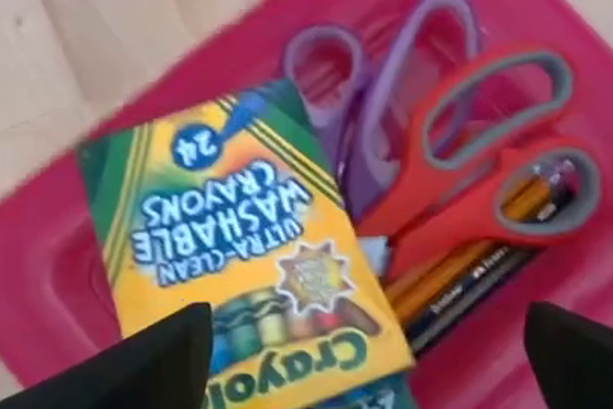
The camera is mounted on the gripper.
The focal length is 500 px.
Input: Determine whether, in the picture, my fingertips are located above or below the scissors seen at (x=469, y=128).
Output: The fingertips appear below the scissors seen at (x=469, y=128) in the picture.
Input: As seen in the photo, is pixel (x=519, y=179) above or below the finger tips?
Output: Pixel (x=519, y=179) appears above the finger tips in the photo.
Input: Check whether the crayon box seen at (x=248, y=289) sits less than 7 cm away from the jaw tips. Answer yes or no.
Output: Yes
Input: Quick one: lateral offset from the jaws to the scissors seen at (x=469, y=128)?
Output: I'd say 4.1 cm right.
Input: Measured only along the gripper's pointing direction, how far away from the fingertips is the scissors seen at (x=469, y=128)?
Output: About 7.8 cm.
